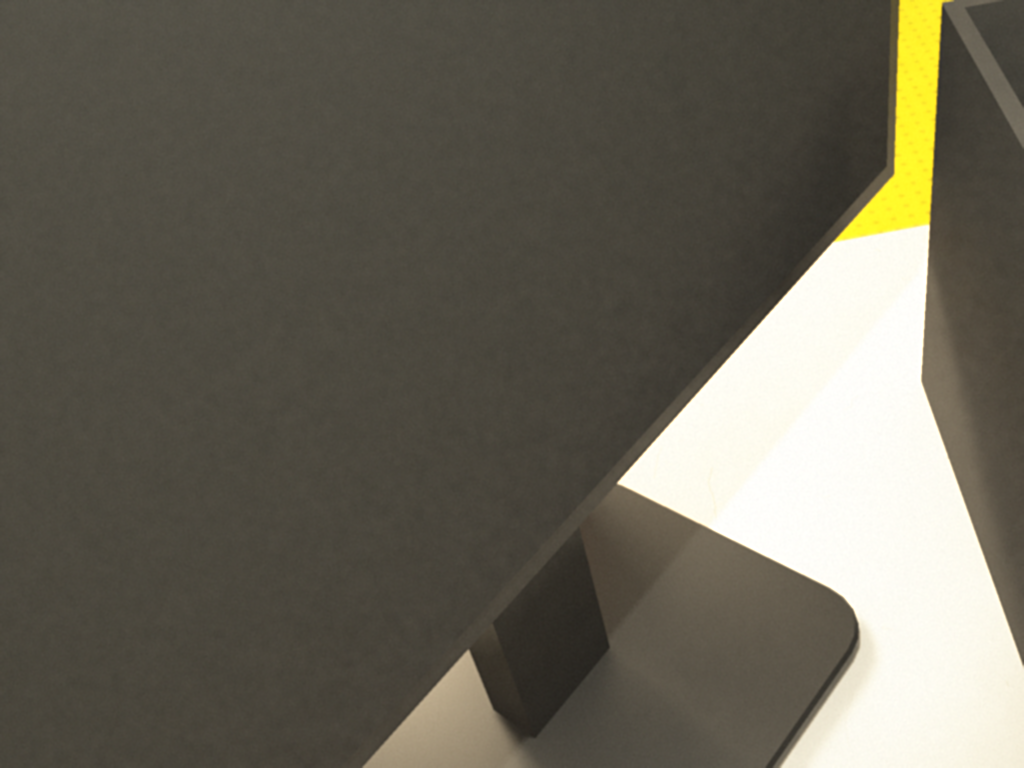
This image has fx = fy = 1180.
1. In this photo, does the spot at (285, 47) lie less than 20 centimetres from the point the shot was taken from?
Nope
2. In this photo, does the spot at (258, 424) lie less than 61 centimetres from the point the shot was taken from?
Yep
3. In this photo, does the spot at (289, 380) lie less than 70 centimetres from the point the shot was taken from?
Yep
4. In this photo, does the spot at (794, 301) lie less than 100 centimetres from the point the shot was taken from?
Yep
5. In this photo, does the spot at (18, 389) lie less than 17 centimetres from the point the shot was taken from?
Nope
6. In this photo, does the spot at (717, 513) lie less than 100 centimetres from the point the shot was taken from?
Yep
